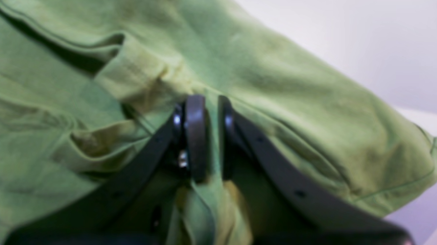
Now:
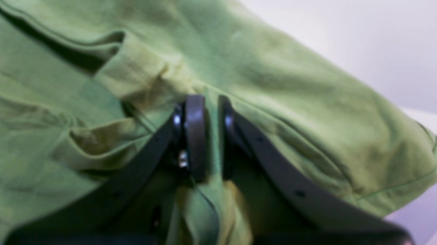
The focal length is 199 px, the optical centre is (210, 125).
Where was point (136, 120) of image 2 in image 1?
[136, 122]
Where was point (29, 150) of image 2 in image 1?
[29, 152]
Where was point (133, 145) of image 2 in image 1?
[133, 146]
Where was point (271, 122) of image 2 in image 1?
[270, 123]
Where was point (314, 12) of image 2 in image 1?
[313, 15]
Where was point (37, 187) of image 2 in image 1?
[38, 188]
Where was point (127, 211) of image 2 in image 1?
on the gripper
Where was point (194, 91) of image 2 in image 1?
[193, 93]
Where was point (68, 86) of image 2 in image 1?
[68, 88]
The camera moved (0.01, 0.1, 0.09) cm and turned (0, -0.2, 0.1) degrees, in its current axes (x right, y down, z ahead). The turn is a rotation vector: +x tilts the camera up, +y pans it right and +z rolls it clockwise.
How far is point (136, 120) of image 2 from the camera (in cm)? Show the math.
Match in image 1: (136, 122)
Lens distortion: small
Corrected for the turn = (136, 122) rotated by (0, 0.2, -0.1) degrees = (137, 122)
Parallax in y = 122 - 120 = 2 px, too small to triangulate
Depth: about 10.8 cm
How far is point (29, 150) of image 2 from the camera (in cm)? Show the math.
Match in image 1: (29, 152)
Lens distortion: small
Corrected for the turn = (29, 152) rotated by (0, 0.2, -0.1) degrees = (30, 152)
Parallax in y = 152 - 150 = 2 px, too small to triangulate
Depth: about 10.3 cm
